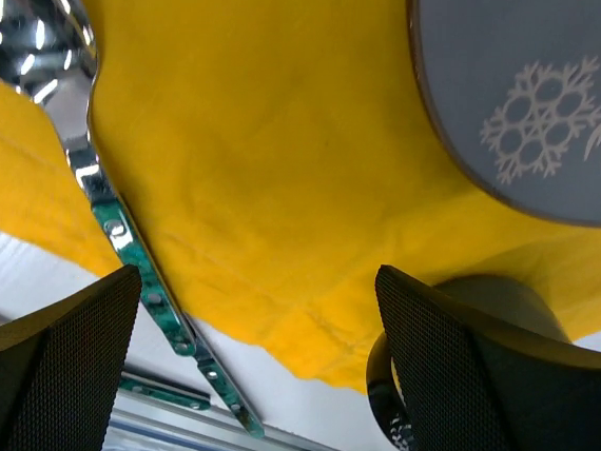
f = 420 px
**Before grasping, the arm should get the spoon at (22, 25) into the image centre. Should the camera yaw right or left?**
left

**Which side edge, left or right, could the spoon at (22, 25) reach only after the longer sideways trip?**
right

